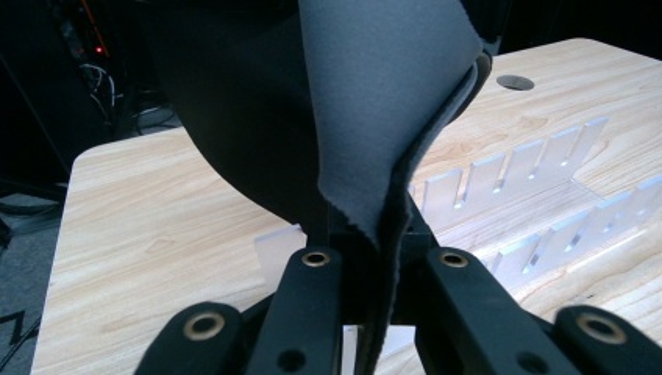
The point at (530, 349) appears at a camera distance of 0.051 m.
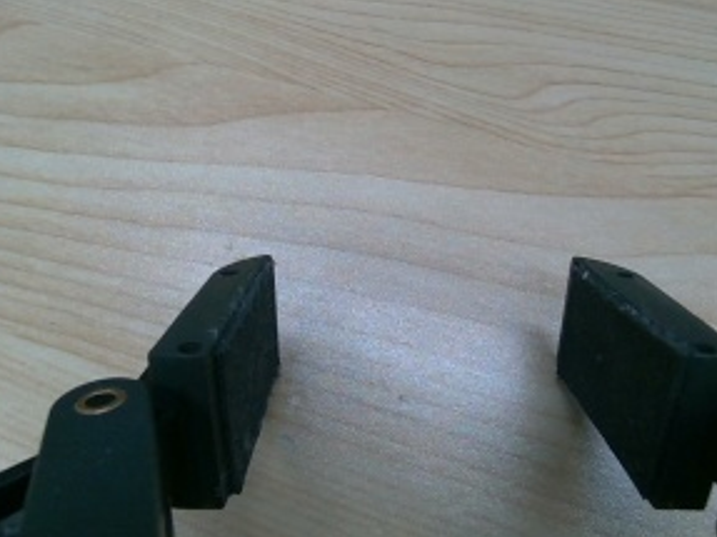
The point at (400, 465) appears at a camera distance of 0.102 m.
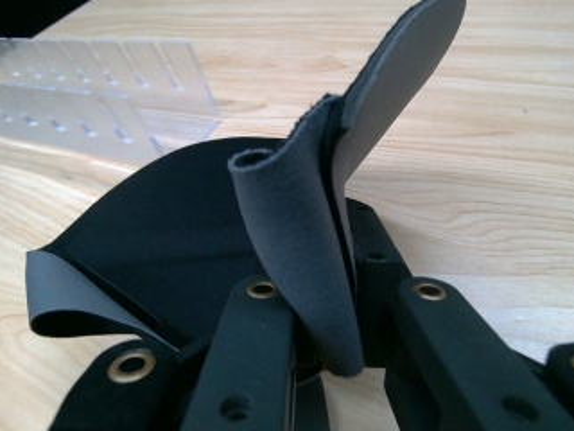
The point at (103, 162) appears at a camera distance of 0.316 m.
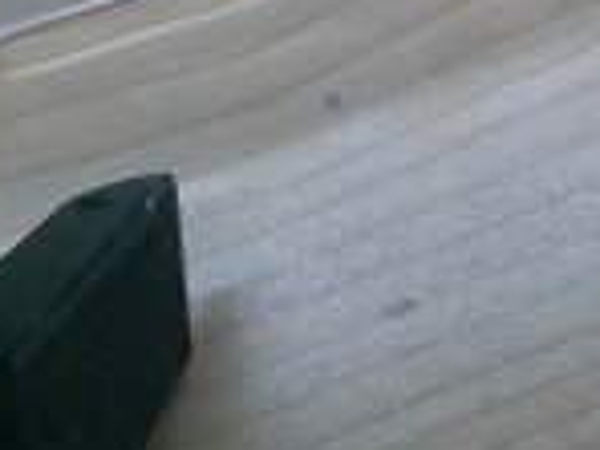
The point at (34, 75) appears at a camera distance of 0.172 m.
